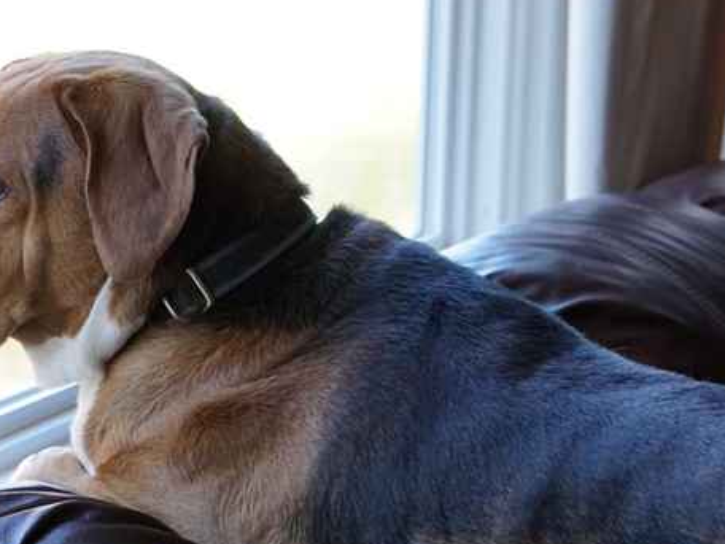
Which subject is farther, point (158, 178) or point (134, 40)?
point (134, 40)

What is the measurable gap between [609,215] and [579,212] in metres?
0.04

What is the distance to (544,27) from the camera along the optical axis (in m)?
2.55

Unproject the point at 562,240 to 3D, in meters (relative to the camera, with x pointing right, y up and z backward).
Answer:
(0.23, 0.04, -1.98)

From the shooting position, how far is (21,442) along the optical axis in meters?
2.17

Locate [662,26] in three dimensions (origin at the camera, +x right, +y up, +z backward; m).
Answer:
(0.43, 0.36, -2.46)

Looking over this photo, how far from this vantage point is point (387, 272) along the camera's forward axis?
5.31ft

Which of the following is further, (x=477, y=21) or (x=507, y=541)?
(x=477, y=21)

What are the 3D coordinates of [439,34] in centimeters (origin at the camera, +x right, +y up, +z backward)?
(12, 36, -260)

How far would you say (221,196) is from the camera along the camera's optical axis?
1578 millimetres

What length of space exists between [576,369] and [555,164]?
115 cm

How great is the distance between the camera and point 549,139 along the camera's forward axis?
8.56 feet

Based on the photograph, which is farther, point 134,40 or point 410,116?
point 410,116

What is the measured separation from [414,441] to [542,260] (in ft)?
1.63

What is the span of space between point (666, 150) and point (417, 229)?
16.3 inches

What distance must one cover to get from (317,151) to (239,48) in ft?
0.76

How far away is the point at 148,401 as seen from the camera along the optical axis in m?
1.58

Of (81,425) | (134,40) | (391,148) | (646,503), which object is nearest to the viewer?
(646,503)

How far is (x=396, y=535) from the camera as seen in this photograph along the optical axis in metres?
1.45

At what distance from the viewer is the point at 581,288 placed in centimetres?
190

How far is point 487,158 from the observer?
270cm

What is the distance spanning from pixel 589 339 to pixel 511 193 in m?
0.93

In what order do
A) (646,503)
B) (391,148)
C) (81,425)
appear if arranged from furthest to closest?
(391,148), (81,425), (646,503)
